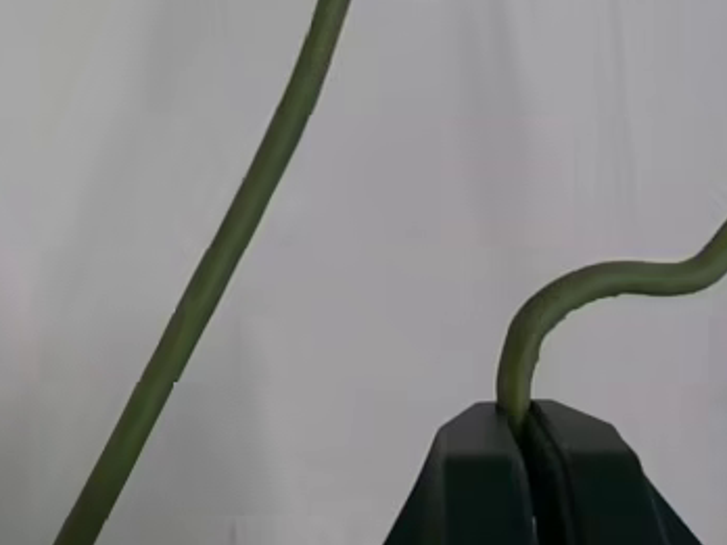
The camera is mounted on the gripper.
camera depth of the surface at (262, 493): 17 cm.
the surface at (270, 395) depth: 17 cm.
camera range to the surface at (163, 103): 15 cm.
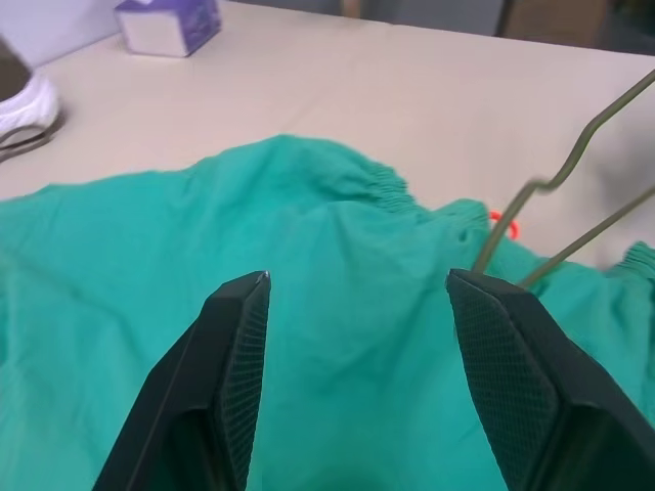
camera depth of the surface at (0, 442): 18 cm.
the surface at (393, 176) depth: 31 cm.
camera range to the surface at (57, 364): 20 cm.
